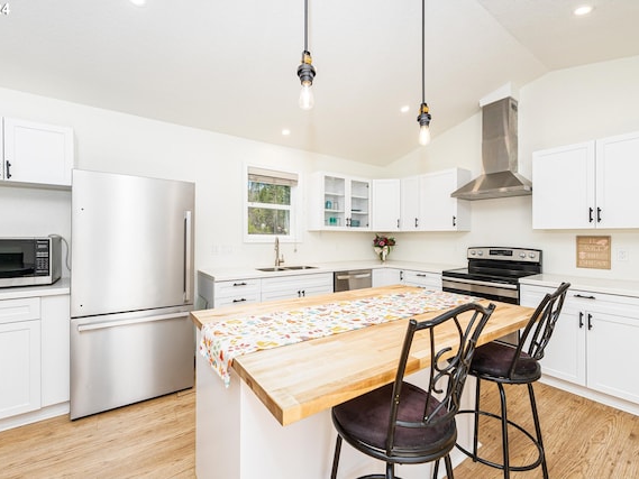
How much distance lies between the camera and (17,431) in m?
2.14

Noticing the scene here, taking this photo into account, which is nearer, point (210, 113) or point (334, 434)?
point (334, 434)

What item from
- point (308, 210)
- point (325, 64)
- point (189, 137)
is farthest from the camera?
point (308, 210)

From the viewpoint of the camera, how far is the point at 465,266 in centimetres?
407

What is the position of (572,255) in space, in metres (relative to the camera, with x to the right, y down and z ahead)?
(2.54, 0.16, 3.14)

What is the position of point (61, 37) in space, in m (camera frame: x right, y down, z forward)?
(-1.73, -1.35, 2.07)

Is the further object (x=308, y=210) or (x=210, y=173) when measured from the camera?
(x=308, y=210)

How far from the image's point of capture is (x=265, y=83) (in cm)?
282

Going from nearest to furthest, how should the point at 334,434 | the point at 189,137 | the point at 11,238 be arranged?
the point at 334,434
the point at 11,238
the point at 189,137

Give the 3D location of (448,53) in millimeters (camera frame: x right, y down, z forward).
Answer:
(1164, -1681, 2809)

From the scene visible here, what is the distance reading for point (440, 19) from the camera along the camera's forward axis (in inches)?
96.1

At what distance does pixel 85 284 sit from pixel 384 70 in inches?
122

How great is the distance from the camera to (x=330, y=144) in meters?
4.13

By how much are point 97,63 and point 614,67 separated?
14.6 feet

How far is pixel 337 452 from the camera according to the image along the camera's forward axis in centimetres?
124

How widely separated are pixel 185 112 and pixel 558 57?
365 cm

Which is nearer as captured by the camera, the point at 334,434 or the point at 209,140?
the point at 334,434

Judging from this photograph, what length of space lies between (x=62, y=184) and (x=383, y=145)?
361cm

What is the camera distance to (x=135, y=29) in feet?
6.89

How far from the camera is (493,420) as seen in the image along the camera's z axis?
2.29m

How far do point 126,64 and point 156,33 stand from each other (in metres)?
0.41

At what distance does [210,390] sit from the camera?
4.66ft

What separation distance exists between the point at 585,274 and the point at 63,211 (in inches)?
191
